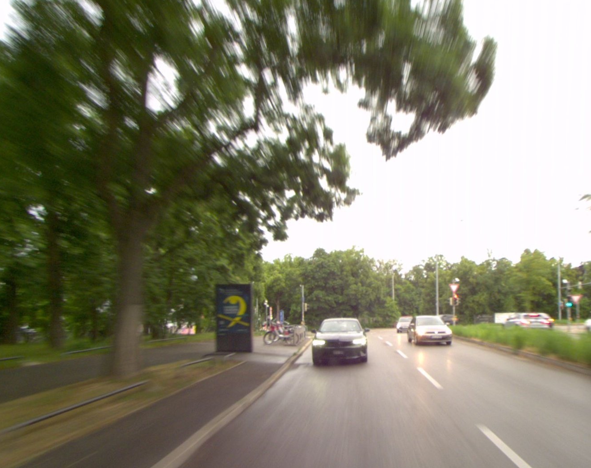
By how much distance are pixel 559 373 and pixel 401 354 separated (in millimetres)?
6797

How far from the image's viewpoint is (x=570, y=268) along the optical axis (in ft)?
209

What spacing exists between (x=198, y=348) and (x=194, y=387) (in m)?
9.67

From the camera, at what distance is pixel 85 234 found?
642 inches

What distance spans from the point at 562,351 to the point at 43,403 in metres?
11.6

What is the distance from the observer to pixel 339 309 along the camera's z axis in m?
68.3

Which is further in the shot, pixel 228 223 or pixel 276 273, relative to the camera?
pixel 276 273

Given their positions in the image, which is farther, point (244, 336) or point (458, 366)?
point (244, 336)

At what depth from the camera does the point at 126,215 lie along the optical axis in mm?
8339

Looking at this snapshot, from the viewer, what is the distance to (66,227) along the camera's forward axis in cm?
1624

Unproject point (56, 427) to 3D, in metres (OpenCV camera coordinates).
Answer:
(-2.84, 2.35, 5.09)

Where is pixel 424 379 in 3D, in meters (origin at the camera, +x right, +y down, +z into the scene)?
(3.16, 3.50, 9.14)

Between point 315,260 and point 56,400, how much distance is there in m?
65.0

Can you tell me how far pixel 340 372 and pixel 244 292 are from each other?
5.58 meters

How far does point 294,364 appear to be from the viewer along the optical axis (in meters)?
13.1

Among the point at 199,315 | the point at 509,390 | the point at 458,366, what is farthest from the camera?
the point at 199,315

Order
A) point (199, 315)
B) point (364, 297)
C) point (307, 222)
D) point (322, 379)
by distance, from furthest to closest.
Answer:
point (364, 297) > point (199, 315) > point (307, 222) > point (322, 379)

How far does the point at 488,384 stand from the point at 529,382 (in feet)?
3.07

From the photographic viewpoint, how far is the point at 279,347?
18.3 m

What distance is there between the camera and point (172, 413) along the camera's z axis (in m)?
6.48

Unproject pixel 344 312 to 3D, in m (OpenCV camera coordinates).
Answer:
(8.52, 13.25, 68.04)

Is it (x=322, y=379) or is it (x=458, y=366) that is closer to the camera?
(x=322, y=379)

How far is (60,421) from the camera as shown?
231 inches
